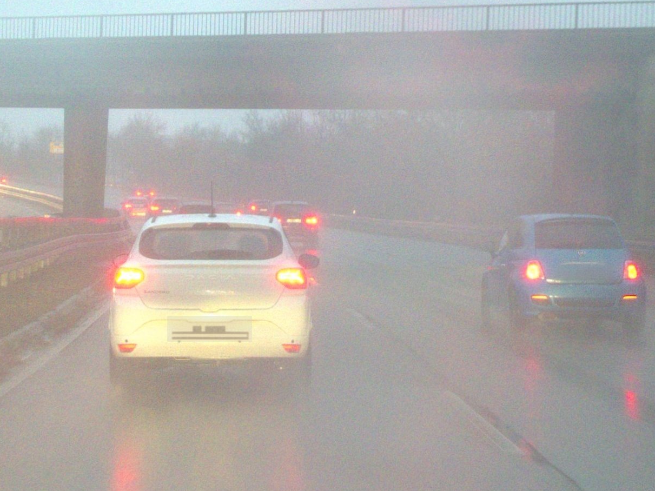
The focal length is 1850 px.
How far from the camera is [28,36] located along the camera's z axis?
12532 mm

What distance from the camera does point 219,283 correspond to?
14472 mm

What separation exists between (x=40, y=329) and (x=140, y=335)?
0.79m

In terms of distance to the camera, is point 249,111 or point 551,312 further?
point 551,312

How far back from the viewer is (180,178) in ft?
47.7

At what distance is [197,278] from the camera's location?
14.5m

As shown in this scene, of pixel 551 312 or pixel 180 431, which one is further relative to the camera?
pixel 551 312

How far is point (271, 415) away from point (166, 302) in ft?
3.94

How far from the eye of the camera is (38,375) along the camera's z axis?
14.4m

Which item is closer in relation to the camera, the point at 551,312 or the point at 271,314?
the point at 271,314

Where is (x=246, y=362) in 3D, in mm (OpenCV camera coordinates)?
(-636, 913, 14534)

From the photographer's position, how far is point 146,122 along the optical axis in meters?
14.4

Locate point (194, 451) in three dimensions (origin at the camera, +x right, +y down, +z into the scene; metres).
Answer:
(-1.03, 1.59, 14.41)

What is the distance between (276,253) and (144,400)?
1551 mm

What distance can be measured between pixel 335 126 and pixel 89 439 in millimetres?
3109

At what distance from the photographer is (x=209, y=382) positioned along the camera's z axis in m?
14.5

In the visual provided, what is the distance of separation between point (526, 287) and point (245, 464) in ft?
24.9

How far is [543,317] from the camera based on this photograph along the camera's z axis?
21225 millimetres

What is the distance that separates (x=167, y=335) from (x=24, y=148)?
255 centimetres

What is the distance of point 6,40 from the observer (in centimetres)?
1262

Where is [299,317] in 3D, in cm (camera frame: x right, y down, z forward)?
(-22, 56, 1457)
